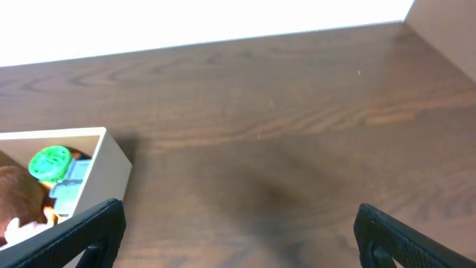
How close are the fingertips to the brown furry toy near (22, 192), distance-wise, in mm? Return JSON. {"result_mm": 357}
